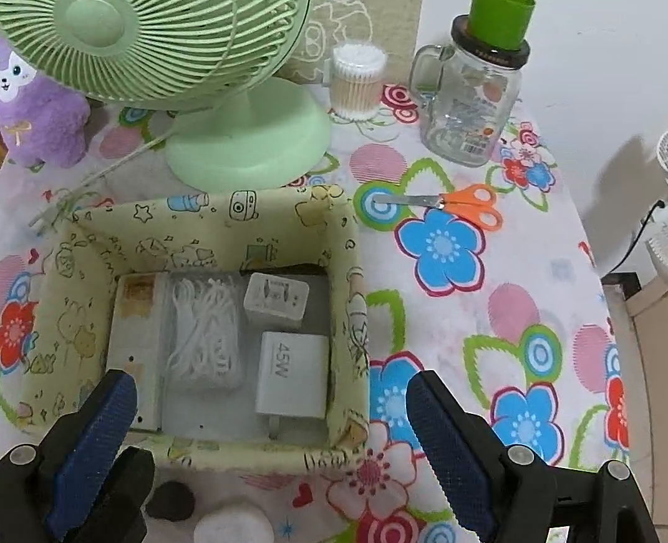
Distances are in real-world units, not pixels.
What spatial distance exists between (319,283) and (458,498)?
229 mm

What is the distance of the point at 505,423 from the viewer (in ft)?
0.861

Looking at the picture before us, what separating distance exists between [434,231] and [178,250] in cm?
21.7

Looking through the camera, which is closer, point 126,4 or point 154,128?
point 126,4

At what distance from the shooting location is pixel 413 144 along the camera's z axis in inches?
15.13

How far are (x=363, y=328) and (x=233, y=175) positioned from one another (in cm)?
21.9

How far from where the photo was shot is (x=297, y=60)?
15.81 inches

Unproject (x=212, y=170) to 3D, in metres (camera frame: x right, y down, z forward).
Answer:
(-0.113, -0.096, 0.340)

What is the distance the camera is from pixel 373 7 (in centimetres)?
34.5

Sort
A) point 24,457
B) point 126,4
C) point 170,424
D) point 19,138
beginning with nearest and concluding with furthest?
1. point 24,457
2. point 126,4
3. point 170,424
4. point 19,138

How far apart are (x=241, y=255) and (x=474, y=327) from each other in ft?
0.628

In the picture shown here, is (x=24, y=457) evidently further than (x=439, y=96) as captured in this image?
No

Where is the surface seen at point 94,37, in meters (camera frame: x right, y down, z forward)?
(-0.120, -0.126, 0.145)

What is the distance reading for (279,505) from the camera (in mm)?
230

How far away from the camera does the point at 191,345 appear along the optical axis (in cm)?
25.3

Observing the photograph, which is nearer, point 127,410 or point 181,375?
point 127,410

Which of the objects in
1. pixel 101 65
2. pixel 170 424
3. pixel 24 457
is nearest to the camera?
pixel 24 457

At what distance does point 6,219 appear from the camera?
322 millimetres

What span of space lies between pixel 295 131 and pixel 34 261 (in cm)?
29.8

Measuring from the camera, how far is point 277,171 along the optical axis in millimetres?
347

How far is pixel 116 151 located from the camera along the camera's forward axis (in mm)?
369

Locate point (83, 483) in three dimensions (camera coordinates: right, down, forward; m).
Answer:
(-0.055, 0.050, 0.065)

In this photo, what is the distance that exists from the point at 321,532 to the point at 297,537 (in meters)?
0.017
